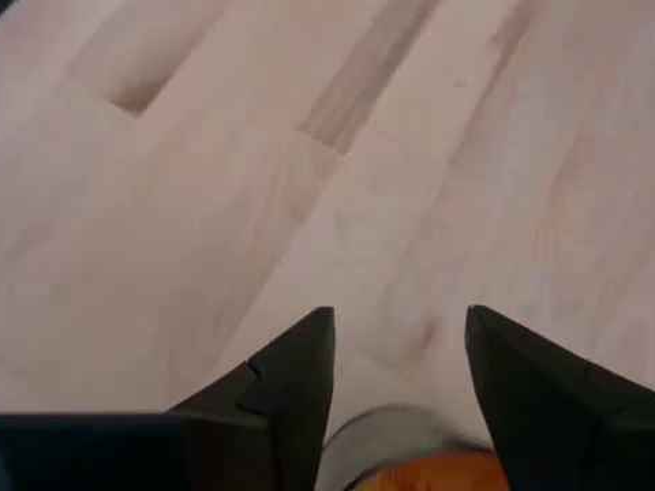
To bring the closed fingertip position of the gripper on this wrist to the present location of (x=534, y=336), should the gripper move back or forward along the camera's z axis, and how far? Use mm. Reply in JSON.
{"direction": "back", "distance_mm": 23}

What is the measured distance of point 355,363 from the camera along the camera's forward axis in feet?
0.610

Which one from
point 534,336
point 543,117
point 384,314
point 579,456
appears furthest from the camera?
point 543,117

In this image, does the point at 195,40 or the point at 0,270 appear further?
the point at 195,40

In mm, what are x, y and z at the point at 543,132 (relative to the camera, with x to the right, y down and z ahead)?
(107, -56, 213)

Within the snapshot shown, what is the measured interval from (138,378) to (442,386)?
0.414ft

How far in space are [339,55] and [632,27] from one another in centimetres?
16.0

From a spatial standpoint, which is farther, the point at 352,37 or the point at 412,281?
the point at 352,37

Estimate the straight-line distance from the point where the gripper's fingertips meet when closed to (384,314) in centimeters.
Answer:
8.4

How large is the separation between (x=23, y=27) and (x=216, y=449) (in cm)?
27.2

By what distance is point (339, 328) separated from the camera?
19.0cm

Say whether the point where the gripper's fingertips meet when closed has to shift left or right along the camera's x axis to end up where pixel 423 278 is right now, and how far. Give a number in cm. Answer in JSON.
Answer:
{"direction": "right", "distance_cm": 2.5}

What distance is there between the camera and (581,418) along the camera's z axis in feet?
0.192

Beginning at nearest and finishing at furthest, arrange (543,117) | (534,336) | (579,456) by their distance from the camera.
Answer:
(579,456) → (534,336) → (543,117)

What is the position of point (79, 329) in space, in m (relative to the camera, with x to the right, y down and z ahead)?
(-0.104, 0.035, 0.192)

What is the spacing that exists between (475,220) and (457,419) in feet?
0.288

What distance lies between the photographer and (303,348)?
0.264ft

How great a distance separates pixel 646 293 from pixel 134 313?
8.93 inches

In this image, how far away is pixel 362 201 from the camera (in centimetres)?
20.5

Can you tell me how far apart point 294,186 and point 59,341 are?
0.391 ft

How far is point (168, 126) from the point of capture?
21.7 centimetres

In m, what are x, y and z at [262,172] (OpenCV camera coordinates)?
(-0.030, -0.034, 0.210)

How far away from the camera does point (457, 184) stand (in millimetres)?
206

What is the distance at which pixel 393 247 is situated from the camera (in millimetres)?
199

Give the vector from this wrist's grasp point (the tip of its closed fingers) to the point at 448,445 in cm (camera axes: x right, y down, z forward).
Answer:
(3.2, 6.2, 6.8)

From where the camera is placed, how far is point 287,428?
0.063 meters
